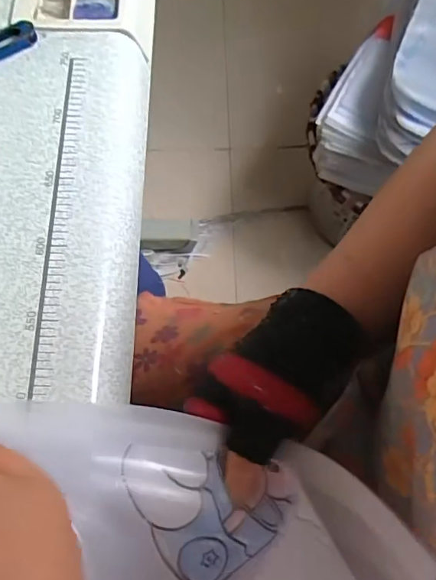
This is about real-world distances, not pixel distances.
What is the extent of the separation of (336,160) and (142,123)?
0.57 m

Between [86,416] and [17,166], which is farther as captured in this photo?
[17,166]

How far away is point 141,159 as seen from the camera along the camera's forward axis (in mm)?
362

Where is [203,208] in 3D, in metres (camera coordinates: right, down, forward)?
(-0.048, -0.219, 1.387)

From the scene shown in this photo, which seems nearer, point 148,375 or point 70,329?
point 70,329

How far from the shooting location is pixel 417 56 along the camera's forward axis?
31.36 inches

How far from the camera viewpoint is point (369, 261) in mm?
317

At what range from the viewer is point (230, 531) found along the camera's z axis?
9.91 inches

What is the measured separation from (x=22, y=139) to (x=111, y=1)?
0.14 meters

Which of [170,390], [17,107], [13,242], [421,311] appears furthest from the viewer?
[170,390]

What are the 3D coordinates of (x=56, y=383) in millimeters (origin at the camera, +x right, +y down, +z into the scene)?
(-91, 53, 257)

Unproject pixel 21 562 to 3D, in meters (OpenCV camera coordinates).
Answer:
(-0.081, 0.112, 0.175)

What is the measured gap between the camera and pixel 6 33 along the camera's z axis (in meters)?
0.36

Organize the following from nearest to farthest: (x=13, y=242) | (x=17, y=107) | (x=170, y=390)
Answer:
(x=13, y=242) < (x=17, y=107) < (x=170, y=390)

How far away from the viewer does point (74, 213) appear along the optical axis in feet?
1.00

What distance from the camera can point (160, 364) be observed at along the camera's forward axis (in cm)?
42.2

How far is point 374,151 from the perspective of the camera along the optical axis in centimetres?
82.2

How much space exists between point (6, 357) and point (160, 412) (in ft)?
0.31

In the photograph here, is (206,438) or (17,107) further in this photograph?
(17,107)

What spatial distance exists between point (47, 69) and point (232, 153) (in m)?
1.01

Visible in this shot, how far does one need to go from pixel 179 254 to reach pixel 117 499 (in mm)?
923

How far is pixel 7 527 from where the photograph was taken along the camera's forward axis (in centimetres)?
18.2

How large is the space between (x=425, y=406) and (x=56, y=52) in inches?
13.21
